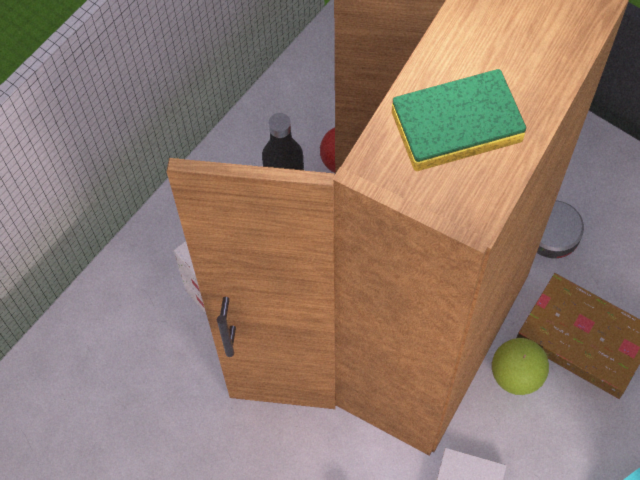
- Before I go further, how long is the sponge near (x=458, y=119) (metres)?
- 0.11 m
- Which of the two, the sponge near (x=458, y=119) or the can, is further from the camera?
- the can
- Quick one: depth of the box near (x=585, y=335) (metres)?
- 1.68 m
- Looking at the sponge near (x=458, y=119), how wide is it (metres)?
- 0.07 m
- Straight-line distance, the sponge near (x=458, y=119) to the can near (x=561, y=232) (metres)?
- 0.74 m
